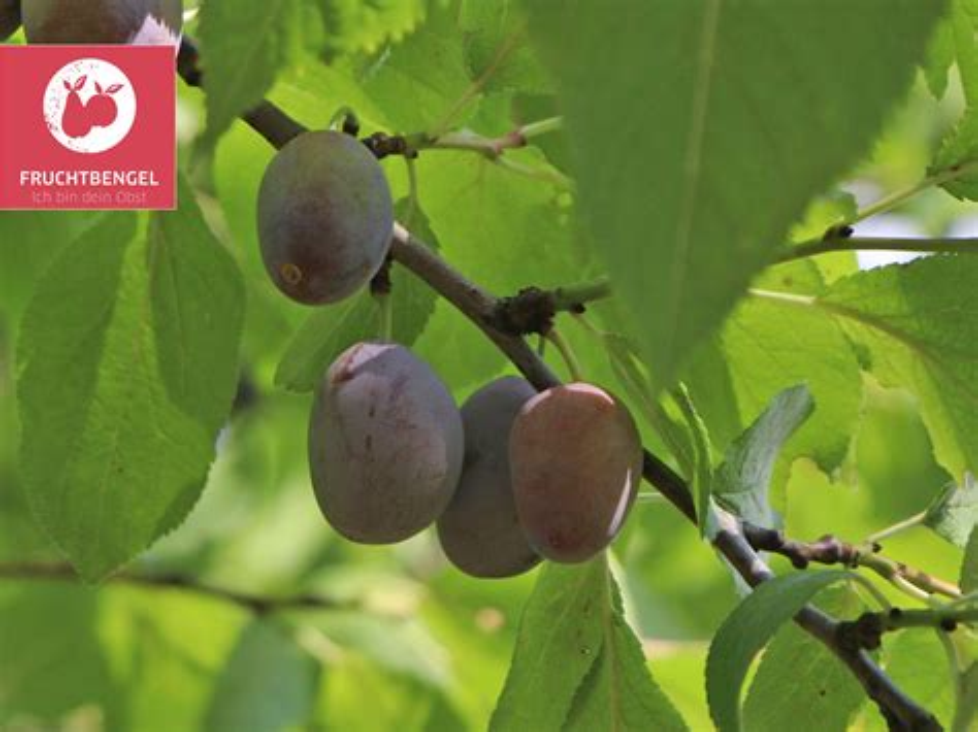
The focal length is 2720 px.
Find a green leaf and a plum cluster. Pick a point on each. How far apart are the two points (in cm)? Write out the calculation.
Green leaf: at (128, 382), depth: about 55.8 cm
Plum cluster: at (415, 421), depth: about 50.8 cm
Gap across the image: about 6.1 cm
Depth gap = 55.8 - 50.8 = 5.0 cm
Distance = sqrt(gap across the image^2 + depth gap^2) = sqrt(6.1^2 + 5.0^2) = 7.9 cm
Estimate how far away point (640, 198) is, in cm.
36.7
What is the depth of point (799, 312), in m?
0.567
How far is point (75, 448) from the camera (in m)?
0.559
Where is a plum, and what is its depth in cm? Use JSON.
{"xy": [382, 444], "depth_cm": 50.5}
